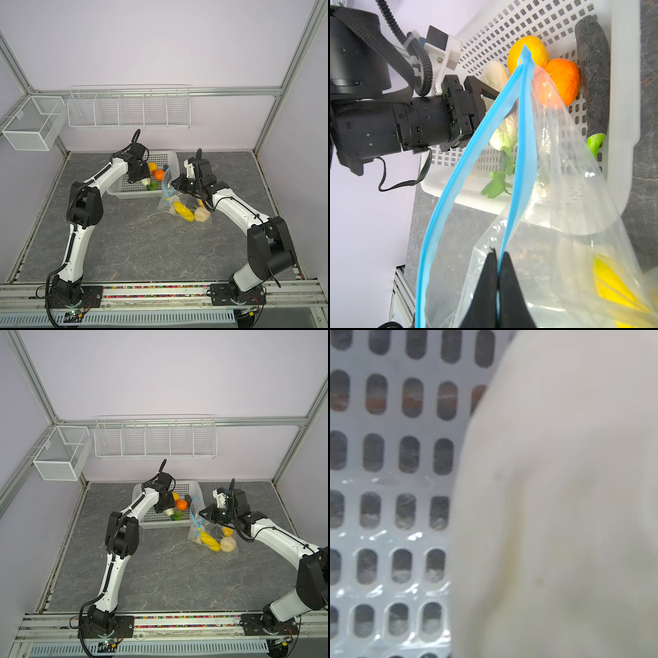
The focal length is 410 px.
<question>How far away from the viewer does the surface at (437, 615) sit? Use centimetres. Reply in plain English.</question>
<answer>Along the camera's viewing axis, the surface at (437, 615) is 14.1cm out.</answer>
<question>Estimate how far from the lens the surface at (340, 492) is. Use centimetres. Reply in plain English.</question>
<answer>Seen from the camera, the surface at (340, 492) lies at a depth of 12.9cm.</answer>
<question>Find the depth of the surface at (396, 601). Use centimetres. Reply in plain English.</question>
<answer>The surface at (396, 601) lies at roughly 13.9cm from the camera.</answer>
<question>Depth of the surface at (459, 626) from the viewer? Use centimetres. Reply in plain English.</question>
<answer>The depth of the surface at (459, 626) is 6.8cm.</answer>
